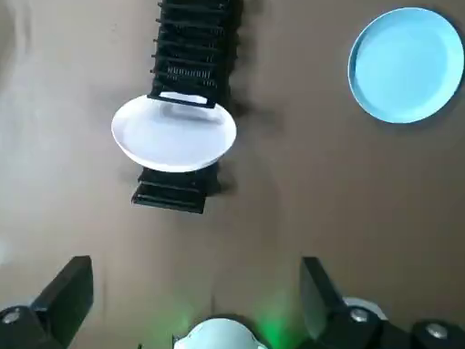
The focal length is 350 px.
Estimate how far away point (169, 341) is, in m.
0.720
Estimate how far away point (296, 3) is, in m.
0.578
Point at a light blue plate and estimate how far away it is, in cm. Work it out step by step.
Pixel: (406, 61)
Edges: (363, 107), (449, 22)
Size in pixels = sqrt((449 - 363)^2 + (107 - 22)^2) = 121 px
Actual size ≈ 18.6 cm
Distance = focal length * actual size / size in pixels = 350 * 18.6 / 121 = 53.8 cm
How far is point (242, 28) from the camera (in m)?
0.590
